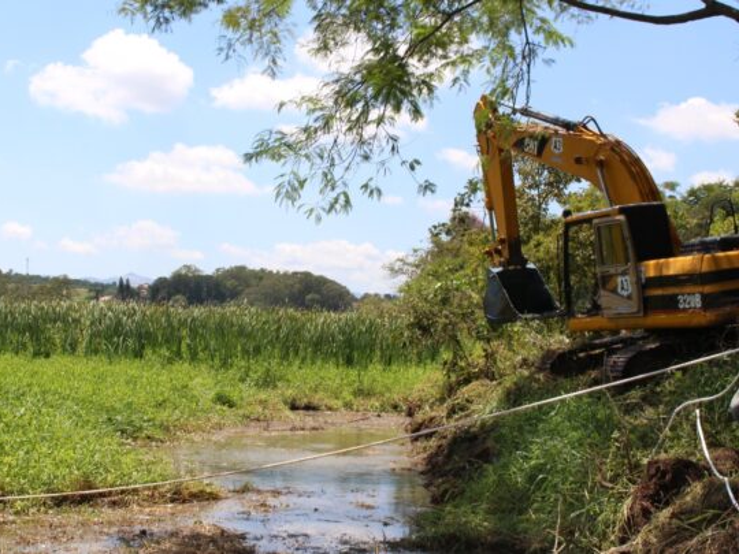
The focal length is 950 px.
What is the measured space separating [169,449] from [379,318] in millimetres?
13759

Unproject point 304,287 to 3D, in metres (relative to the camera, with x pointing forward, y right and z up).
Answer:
(74.88, -5.13, -0.86)

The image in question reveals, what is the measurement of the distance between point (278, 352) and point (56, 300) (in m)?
7.33

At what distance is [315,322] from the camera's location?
2539cm

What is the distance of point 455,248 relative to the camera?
82.4ft

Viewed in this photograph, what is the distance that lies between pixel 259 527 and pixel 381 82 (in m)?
4.36

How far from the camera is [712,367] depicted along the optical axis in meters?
9.36

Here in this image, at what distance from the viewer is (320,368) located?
22.8 meters

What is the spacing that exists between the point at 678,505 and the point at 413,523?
3018 millimetres

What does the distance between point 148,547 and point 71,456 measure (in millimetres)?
2558

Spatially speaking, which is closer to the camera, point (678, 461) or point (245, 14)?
point (678, 461)

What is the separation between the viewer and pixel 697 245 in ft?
34.5

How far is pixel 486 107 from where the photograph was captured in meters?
9.66

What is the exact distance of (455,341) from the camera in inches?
608

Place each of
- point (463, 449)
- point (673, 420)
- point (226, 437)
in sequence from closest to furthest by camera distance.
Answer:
point (673, 420) → point (463, 449) → point (226, 437)

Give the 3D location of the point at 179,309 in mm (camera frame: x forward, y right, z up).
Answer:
(25685, -5135, -890)

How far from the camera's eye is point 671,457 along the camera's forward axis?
24.1 feet

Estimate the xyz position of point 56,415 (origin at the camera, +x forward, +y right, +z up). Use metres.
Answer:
(11.93, -3.94, -1.74)

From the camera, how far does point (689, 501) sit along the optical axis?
260 inches

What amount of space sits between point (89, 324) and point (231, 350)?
389cm

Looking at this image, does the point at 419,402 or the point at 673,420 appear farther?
the point at 419,402

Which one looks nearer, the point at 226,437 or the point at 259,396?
the point at 226,437

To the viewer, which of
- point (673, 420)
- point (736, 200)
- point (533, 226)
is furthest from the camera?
point (736, 200)
